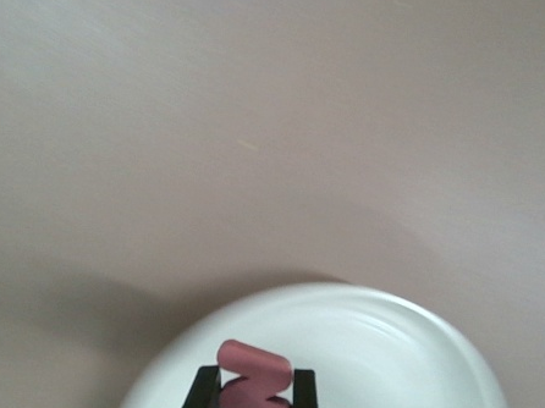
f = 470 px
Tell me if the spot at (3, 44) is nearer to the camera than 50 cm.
Yep
